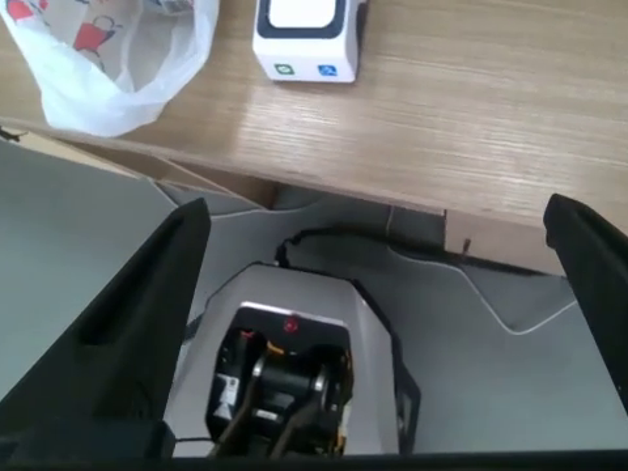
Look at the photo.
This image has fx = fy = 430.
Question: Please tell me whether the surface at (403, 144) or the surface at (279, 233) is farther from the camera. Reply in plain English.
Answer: Of the surface at (403, 144) and the surface at (279, 233), the more distant from the viewpoint is the surface at (279, 233).

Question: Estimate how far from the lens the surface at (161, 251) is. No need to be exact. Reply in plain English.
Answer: The surface at (161, 251) is at a depth of 10 cm.

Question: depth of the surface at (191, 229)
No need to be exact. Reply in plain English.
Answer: The camera sees the surface at (191, 229) at a depth of 12 cm.

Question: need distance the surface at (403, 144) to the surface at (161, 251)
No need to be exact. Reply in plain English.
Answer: The distance of the surface at (403, 144) from the surface at (161, 251) is about 32 cm.

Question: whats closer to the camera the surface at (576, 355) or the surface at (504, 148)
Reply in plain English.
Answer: Between the surface at (576, 355) and the surface at (504, 148), the one that comes first in depth is the surface at (504, 148).

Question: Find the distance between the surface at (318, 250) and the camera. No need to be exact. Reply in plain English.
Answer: In camera coordinates, the surface at (318, 250) has a depth of 111 cm.

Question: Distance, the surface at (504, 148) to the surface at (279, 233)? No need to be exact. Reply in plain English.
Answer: The real-world distance between the surface at (504, 148) and the surface at (279, 233) is approximately 82 cm.

